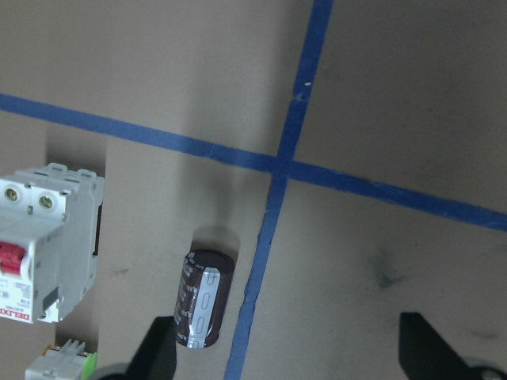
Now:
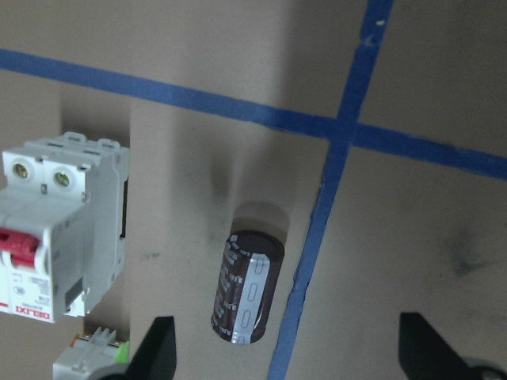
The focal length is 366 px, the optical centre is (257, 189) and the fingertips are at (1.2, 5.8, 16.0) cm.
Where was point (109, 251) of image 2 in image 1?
[83, 266]
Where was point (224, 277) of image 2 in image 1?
[182, 288]
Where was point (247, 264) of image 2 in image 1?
[201, 276]
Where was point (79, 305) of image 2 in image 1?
[54, 311]
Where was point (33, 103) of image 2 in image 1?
[23, 138]
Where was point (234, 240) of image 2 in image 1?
[191, 256]
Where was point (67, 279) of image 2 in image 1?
[46, 287]
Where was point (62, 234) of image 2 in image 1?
[44, 247]
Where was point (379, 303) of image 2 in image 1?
[317, 313]
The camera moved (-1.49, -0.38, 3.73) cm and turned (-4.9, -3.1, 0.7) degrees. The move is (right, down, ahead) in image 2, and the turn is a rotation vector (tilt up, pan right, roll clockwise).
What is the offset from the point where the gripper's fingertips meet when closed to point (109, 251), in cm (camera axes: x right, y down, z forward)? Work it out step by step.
Match in image 1: (83, 266)
Lens distortion: small
With the camera's turn undone = (83, 266) rotated by (4.9, 3.1, -0.7) degrees = (110, 234)
Shift in y = 234 - 251 = -17 px
Pixels from centre = 234 - 189 = 45 px
Depth = (focal length * move down - pixels from centre * move ahead) / shift = (366 * (-0.38) - 45 * 3.73) / (-17) = (-139.08 - 167.85) / (-17) = -306.93 / (-17) = 18.1 cm
Right of the camera = (x - centre x) * depth / focal length = (109 - 257) * 18.1 / 366 = -7.3 cm
Down from the camera = (y - centre y) * depth / focal length = (251 - 189) * 18.1 / 366 = 3.1 cm
From the fingertips = (right, down, depth) - fingertips = (-7.3, 3.1, 18.1) - (1.2, 5.8, 16.0) = (-8.5, -2.7, 2.1) cm
Between the fingers? no
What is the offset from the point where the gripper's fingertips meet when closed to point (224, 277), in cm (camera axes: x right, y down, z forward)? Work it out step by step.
Match in image 1: (182, 288)
Lens distortion: small
With the camera's turn undone = (182, 288) rotated by (4.9, 3.1, -0.7) degrees = (205, 255)
Shift in y = 255 - 277 = -22 px
Pixels from centre = 255 - 189 = 66 px
Depth = (focal length * move down - pixels from centre * move ahead) / shift = (366 * (-0.38) - 66 * 3.73) / (-22) = (-139.08 - 246.18) / (-22) = -385.26 / (-22) = 17.5 cm
Right of the camera = (x - centre x) * depth / focal length = (224 - 257) * 17.5 / 366 = -1.6 cm
Down from the camera = (y - centre y) * depth / focal length = (277 - 189) * 17.5 / 366 = 4.2 cm
From the fingertips = (right, down, depth) - fingertips = (-1.6, 4.2, 17.5) - (1.2, 5.8, 16.0) = (-2.8, -1.6, 1.5) cm
Between the fingers? no
